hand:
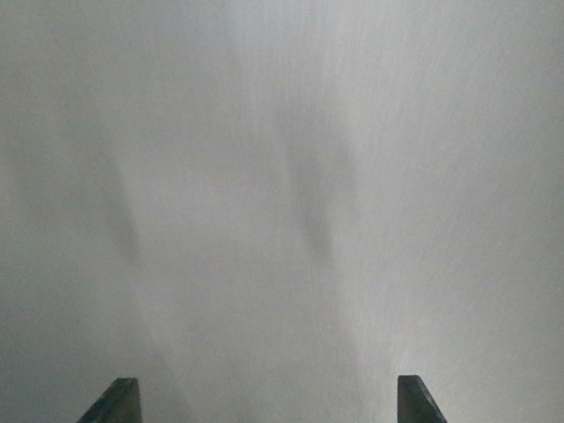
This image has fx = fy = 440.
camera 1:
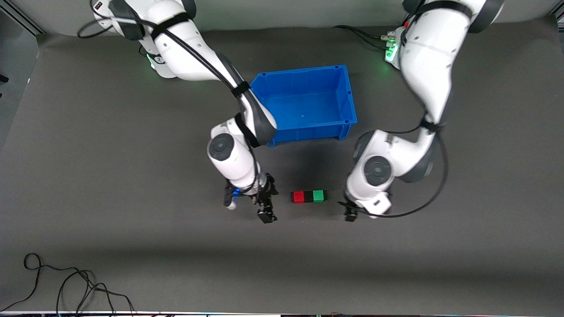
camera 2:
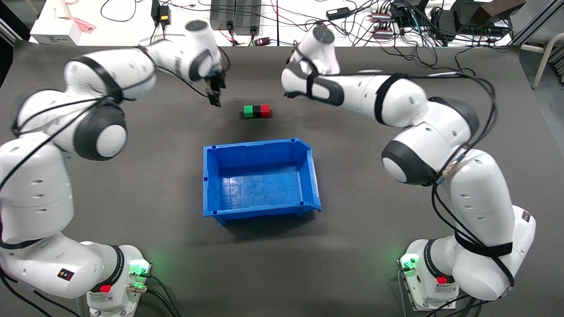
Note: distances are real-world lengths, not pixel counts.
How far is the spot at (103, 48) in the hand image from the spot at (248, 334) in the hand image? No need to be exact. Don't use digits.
One hundred forty-nine millimetres.
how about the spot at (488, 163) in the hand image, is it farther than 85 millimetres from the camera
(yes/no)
Yes.
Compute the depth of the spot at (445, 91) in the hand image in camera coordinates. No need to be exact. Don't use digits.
Two hundred one millimetres.
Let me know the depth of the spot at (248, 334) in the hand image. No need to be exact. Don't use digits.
Two hundred nineteen millimetres.
